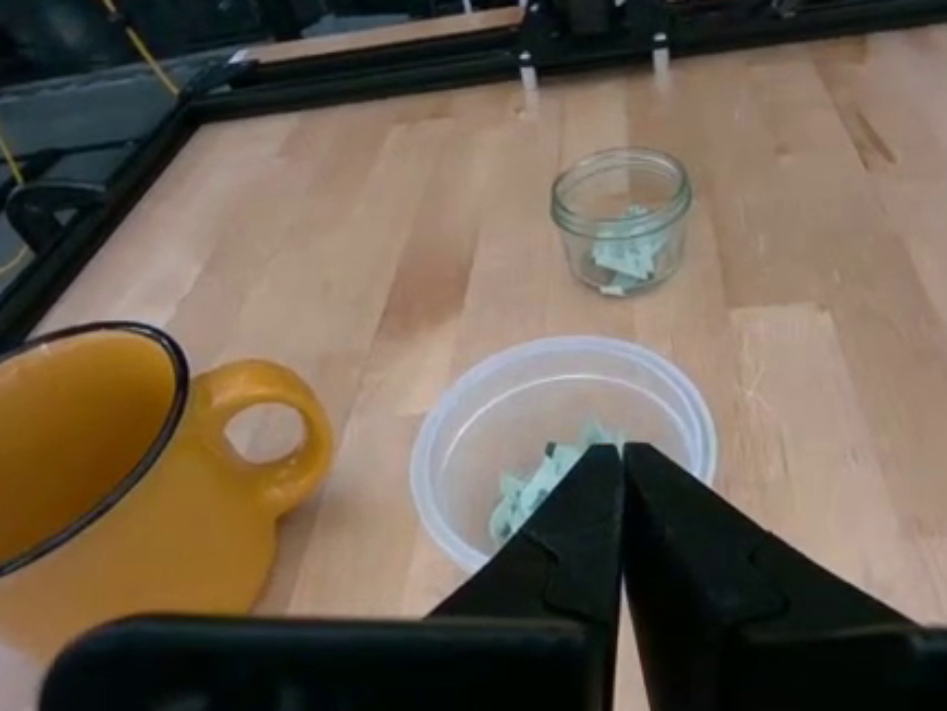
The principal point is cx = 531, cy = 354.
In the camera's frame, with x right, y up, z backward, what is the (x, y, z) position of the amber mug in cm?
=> (-17.7, -4.3, -29.0)
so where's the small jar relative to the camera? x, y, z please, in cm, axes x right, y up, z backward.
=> (4.8, 8.7, -38.7)
